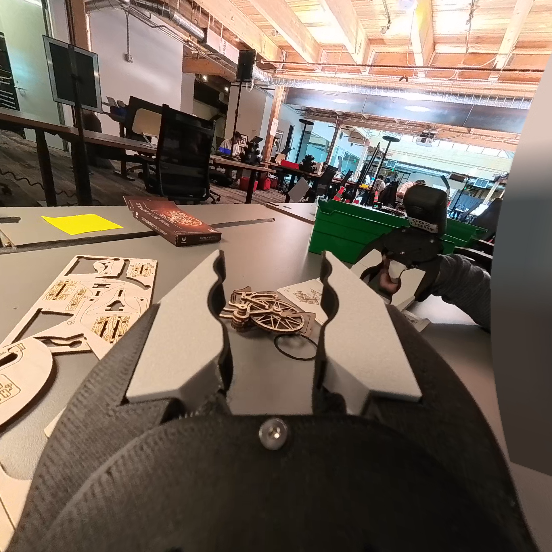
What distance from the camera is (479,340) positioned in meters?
0.344

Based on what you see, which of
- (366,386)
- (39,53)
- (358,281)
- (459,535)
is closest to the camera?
(459,535)

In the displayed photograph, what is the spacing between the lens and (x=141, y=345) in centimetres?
7.4

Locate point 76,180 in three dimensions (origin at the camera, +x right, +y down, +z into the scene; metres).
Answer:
(-1.687, -0.804, 1.960)

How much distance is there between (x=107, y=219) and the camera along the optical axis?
421 mm

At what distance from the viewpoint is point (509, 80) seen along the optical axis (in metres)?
4.098

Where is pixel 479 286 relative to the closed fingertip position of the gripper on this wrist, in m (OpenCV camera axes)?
(0.303, 0.031, 0.192)

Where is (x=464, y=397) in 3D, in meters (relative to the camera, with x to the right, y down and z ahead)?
(0.050, 0.032, 0.061)

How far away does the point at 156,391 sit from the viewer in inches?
2.43

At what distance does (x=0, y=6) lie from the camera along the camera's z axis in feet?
12.482

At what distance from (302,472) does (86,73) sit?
2.206 m

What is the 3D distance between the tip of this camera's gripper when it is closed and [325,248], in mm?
379

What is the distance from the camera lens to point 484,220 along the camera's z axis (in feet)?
6.185

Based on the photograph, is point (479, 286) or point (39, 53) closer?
point (479, 286)

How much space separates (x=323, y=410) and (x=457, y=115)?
6732 millimetres

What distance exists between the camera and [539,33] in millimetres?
3519

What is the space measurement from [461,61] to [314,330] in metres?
6.875

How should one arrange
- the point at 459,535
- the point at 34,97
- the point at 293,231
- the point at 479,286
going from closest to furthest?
the point at 459,535 < the point at 479,286 < the point at 293,231 < the point at 34,97

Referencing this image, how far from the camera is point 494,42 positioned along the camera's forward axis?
3947mm

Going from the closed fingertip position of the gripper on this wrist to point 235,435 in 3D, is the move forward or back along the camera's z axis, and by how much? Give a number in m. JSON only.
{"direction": "back", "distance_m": 0.102}

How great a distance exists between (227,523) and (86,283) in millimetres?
288

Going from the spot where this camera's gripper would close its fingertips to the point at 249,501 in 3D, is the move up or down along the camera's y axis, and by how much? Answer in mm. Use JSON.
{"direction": "down", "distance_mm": 55}

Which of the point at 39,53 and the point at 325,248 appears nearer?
the point at 325,248

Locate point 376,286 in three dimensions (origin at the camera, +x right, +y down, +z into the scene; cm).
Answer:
(18.1, 1.9, 41.7)

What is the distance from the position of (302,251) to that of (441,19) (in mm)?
5883

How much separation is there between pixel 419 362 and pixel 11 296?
1.048ft

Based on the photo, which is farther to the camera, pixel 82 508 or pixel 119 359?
pixel 119 359
